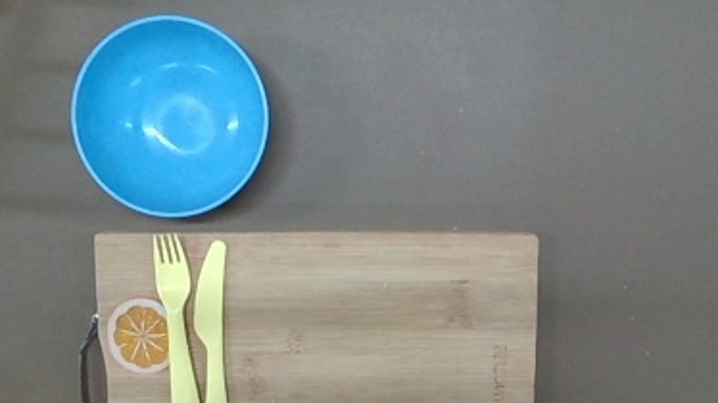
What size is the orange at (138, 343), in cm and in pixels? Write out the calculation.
Actual span ≈ 5.7 cm
Edge pixels: (138, 298), (138, 373)
Span in pixels = 373 − 298 = 75 px
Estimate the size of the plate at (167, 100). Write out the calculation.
Actual span ≈ 13.4 cm
Edge pixels: (169, 16), (169, 215)
Span in pixels = 215 − 16 = 199 px
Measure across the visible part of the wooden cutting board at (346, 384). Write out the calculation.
Actual span ≈ 31.9 cm
Edge pixels: (108, 384), (532, 384)
Span in pixels = 532 − 108 = 424 px
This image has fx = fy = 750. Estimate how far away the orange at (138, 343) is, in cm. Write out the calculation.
Depth = focal length × actual span / span in pixels = 750 × 5.7 / 75 = 57.0 cm
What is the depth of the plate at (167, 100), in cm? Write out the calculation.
Depth = focal length × actual span / span in pixels = 750 × 13.4 / 199 = 50.5 cm
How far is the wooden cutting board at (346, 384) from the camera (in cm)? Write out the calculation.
Depth = focal length × actual span / span in pixels = 750 × 31.9 / 424 = 56.4 cm
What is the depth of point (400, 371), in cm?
55.3
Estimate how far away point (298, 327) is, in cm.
55.2
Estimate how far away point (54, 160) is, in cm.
55.5
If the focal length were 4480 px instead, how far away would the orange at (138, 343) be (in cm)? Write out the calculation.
Depth = focal length × actual span / span in pixels = 4480 × 5.7 / 75 = 340.5 cm
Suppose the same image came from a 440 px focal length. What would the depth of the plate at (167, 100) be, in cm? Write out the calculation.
Depth = focal length × actual span / span in pixels = 440 × 13.4 / 199 = 29.6 cm
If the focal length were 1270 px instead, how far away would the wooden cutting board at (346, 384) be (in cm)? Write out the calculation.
Depth = focal length × actual span / span in pixels = 1270 × 31.9 / 424 = 95.5 cm
